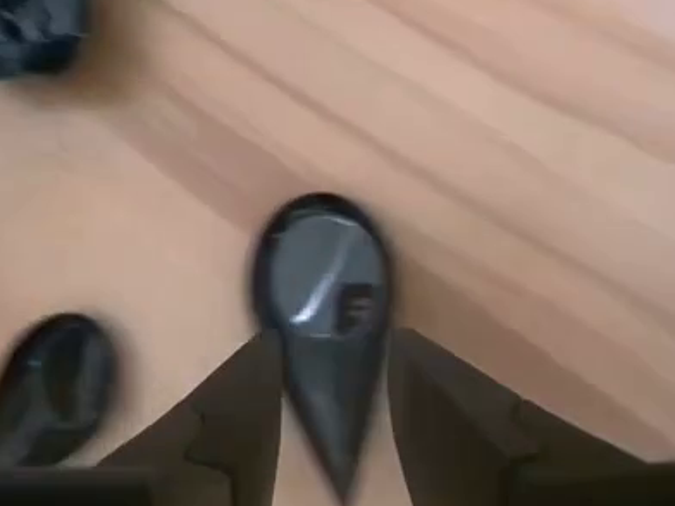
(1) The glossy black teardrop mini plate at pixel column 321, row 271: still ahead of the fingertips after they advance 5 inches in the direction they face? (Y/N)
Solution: N
